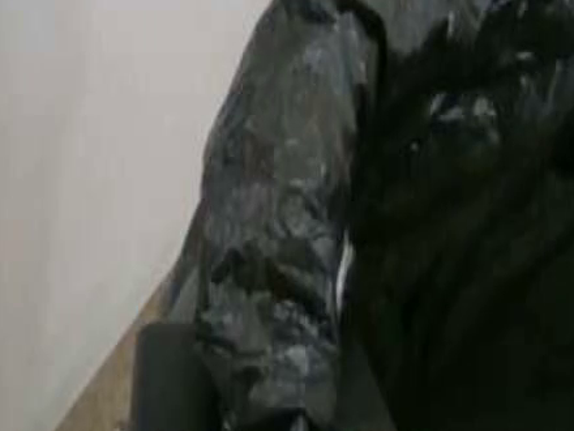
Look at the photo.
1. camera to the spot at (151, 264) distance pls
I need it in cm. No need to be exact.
About 62 centimetres from the camera.
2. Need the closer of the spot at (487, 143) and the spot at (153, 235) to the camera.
The spot at (487, 143).
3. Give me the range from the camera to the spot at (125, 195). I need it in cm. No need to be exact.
Somewhere near 48 centimetres.
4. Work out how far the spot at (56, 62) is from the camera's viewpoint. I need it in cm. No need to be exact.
It's about 32 centimetres away.
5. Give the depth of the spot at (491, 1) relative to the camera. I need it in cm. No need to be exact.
16 centimetres from the camera.
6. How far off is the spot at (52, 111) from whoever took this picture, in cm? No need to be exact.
I'd estimate 33 centimetres.
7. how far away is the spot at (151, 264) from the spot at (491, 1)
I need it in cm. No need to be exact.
50 centimetres or so.
